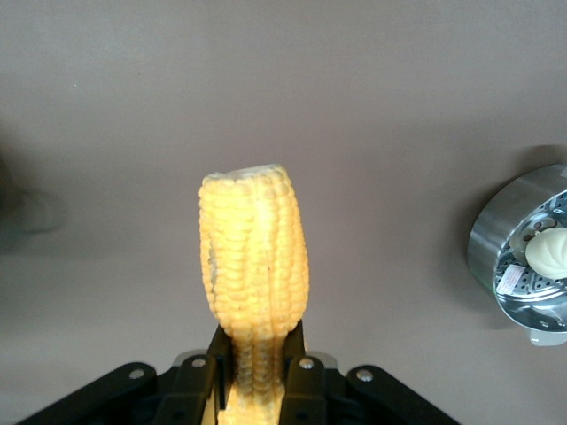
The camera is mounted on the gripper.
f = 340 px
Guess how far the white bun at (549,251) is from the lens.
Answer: approx. 48.8cm
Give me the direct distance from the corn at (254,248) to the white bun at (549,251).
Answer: approx. 53.3cm
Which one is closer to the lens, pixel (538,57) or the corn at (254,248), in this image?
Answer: the corn at (254,248)
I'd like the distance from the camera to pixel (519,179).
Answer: approx. 47.7cm
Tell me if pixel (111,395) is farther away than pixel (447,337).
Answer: no
